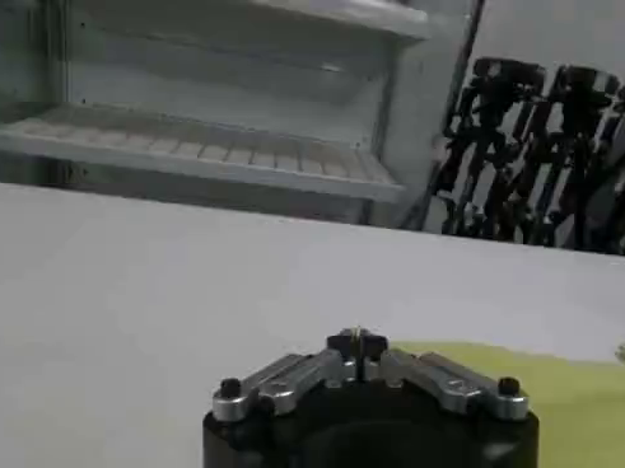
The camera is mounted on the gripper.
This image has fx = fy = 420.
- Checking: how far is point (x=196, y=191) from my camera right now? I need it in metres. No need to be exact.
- Roughly 1.26 metres.
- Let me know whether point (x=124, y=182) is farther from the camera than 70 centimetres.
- Yes.
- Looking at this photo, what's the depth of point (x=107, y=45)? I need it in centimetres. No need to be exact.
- Roughly 114 centimetres.
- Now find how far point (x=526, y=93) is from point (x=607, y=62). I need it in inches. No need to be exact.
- Roughly 34 inches.
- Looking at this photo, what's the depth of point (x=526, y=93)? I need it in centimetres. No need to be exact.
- Roughly 96 centimetres.
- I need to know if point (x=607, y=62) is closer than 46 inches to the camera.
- No.
